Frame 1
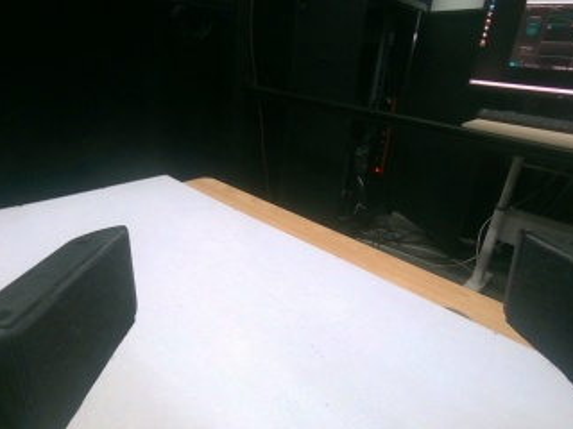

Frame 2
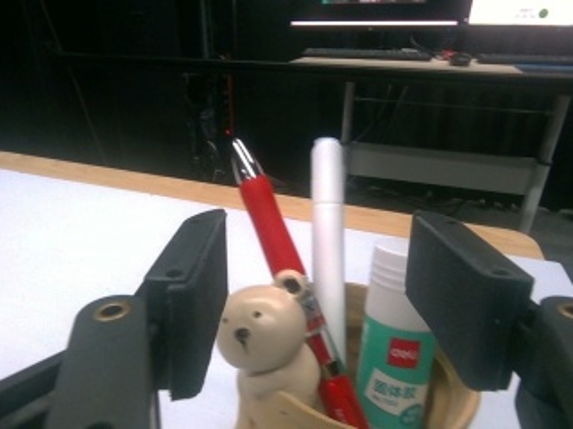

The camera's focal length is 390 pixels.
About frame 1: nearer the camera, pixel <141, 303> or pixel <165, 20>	pixel <141, 303>
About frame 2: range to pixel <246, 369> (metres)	0.11
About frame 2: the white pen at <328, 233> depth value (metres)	0.15
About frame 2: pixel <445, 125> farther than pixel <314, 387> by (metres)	1.81
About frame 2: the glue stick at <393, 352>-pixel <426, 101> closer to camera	glue stick at <393, 352>
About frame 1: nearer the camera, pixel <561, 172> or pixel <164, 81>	pixel <164, 81>
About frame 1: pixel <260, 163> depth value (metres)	1.57
